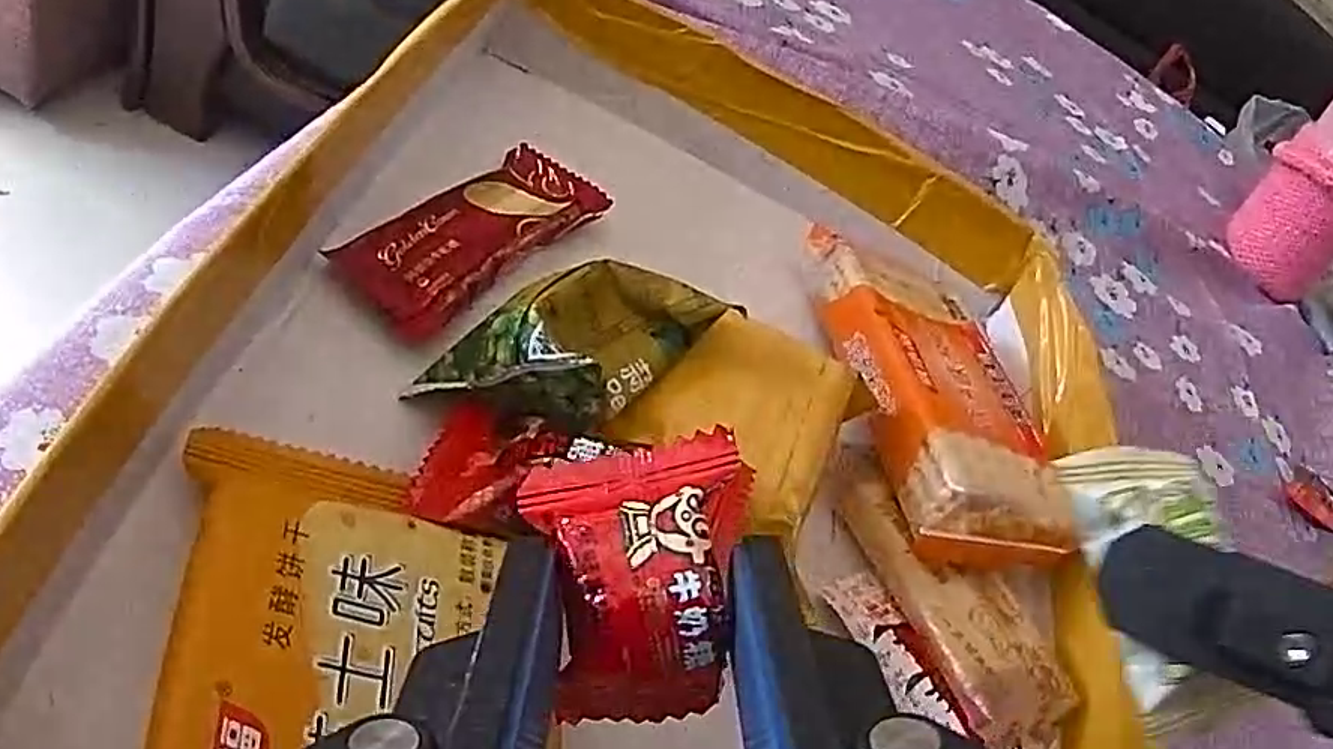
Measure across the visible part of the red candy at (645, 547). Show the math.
Physical span ≈ 3.7 cm
Endpoints: (626, 452), (679, 714)
Span in the image = √((679 − 626)² + (714 − 452)²) = 267 px
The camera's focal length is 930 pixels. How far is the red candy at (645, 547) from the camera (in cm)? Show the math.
Depth = focal length × physical span ÷ span in the image = 930 × 3.7 ÷ 267 = 12.9 cm
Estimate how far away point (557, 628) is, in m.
0.11
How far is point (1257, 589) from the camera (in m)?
0.11
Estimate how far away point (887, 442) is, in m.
0.24
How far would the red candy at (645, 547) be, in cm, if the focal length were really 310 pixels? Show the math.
Depth = focal length × physical span ÷ span in the image = 310 × 3.7 ÷ 267 = 4.3 cm
